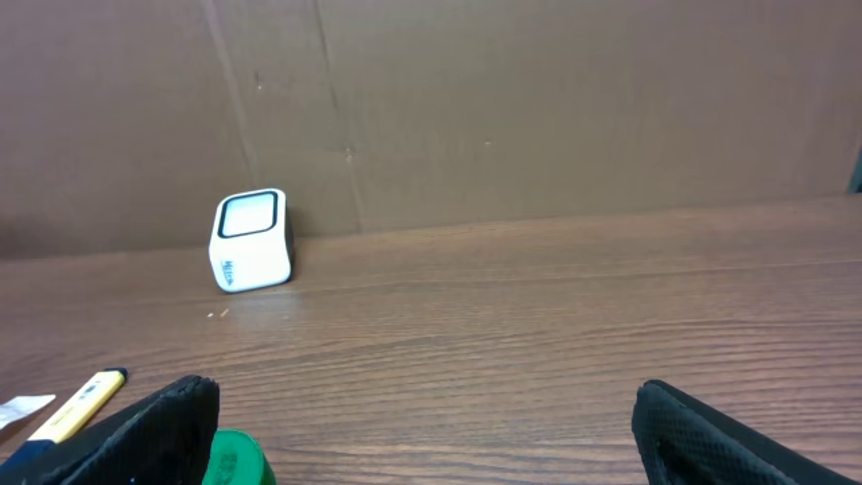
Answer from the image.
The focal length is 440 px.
After turning the picture upside down, would the jar end up nearer the top edge than the scanner? -> yes
Moving the jar the greatest distance sideways to touch a side border, which border, left or right, would it touch? -> right
For the quickest grab of the scanner, should the gripper parked at the left or right edge of the picture be used? -> left
To push the jar off the farther of the photo's left and right edges, which side of it do I poke, left or right? -> left
Swinging the camera to the right, is the scanner lost from view earlier or later than the middle of the current shot? -> earlier
